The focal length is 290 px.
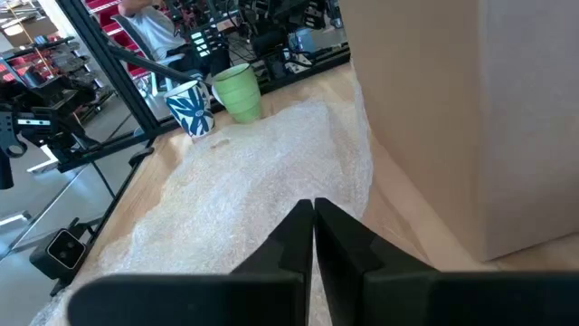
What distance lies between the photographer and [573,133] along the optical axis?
15.2cm

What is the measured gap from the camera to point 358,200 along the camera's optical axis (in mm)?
330

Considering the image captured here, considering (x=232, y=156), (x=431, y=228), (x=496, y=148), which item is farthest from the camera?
(x=232, y=156)

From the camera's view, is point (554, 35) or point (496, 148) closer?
point (554, 35)

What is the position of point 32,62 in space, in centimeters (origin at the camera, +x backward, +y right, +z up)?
(-315.6, -277.8, 109.4)

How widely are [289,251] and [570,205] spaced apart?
219mm

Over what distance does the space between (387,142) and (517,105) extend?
0.222 metres

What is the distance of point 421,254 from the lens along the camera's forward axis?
25.5 centimetres

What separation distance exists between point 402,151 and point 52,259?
0.444 meters

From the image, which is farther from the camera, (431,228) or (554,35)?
(431,228)

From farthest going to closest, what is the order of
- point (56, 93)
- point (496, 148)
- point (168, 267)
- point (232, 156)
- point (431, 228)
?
1. point (56, 93)
2. point (232, 156)
3. point (168, 267)
4. point (431, 228)
5. point (496, 148)

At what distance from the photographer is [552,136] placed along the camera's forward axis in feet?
0.501

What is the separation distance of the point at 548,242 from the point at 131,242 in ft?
1.513

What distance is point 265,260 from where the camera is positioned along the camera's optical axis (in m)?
0.062

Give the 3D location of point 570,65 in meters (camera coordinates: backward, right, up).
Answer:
(-0.130, 0.126, 0.044)

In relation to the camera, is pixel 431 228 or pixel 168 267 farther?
pixel 168 267

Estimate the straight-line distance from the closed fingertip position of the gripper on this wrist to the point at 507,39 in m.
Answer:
0.109

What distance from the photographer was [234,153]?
51.8 centimetres

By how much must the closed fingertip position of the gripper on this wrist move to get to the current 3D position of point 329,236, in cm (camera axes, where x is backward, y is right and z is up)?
(2.9, 0.1, -0.1)

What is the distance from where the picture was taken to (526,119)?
0.146 m

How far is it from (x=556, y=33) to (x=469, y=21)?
35 mm

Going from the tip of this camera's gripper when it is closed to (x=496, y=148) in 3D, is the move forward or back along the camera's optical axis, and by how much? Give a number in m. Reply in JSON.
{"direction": "forward", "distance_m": 0.047}

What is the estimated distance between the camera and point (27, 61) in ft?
10.261

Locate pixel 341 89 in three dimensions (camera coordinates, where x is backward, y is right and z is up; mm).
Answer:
(-612, 112, 155)

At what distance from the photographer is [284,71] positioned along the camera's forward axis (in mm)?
744

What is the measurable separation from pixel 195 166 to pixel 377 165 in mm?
321

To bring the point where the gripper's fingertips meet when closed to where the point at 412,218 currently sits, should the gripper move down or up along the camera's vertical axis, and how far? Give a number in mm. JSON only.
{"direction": "down", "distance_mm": 35}
